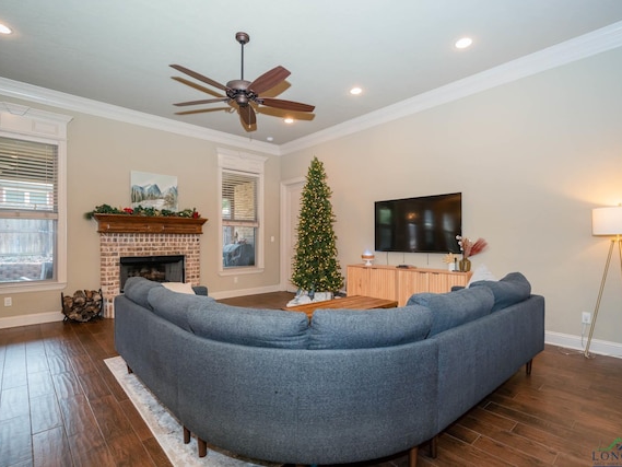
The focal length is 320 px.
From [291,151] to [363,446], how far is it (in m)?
6.13

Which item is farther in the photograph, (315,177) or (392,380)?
(315,177)

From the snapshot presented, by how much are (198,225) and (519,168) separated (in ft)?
16.4

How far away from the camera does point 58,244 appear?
15.1 ft

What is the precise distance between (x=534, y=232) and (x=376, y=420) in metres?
3.27

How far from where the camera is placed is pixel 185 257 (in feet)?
18.6

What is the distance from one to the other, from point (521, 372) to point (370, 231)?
3.08 m

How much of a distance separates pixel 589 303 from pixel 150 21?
523cm

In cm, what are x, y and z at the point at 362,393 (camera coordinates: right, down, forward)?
(23, 72, 143)

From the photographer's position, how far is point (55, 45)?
11.2ft

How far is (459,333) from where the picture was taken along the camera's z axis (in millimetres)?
1777

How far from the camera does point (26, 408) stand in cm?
227

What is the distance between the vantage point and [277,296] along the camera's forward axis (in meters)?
6.33

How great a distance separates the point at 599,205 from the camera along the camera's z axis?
10.4ft

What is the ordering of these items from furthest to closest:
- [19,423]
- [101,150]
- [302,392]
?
[101,150]
[19,423]
[302,392]

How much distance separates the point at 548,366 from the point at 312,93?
166 inches

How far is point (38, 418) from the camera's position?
7.03ft

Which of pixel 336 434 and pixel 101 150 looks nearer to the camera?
pixel 336 434

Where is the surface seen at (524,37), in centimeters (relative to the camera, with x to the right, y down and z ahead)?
(221, -202, 322)

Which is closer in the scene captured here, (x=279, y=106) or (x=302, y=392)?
(x=302, y=392)

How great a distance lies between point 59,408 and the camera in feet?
7.41

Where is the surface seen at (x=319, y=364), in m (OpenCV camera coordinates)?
(0.04, 0.59, 1.41)

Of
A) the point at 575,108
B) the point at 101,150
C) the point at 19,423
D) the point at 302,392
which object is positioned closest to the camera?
the point at 302,392
